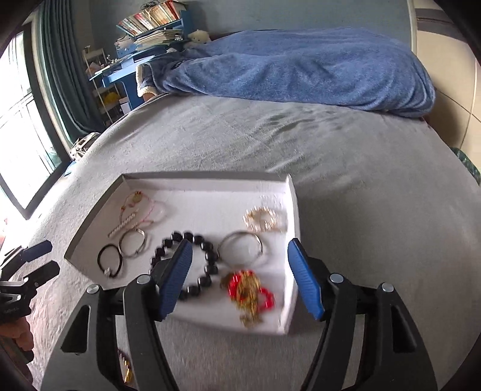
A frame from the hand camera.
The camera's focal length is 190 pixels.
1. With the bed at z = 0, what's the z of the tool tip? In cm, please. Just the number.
6.8
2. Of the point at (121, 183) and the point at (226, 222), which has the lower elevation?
point at (226, 222)
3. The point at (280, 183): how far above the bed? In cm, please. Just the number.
2.2
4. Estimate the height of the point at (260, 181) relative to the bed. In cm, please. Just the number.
2.2
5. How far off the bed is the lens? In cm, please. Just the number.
18.5
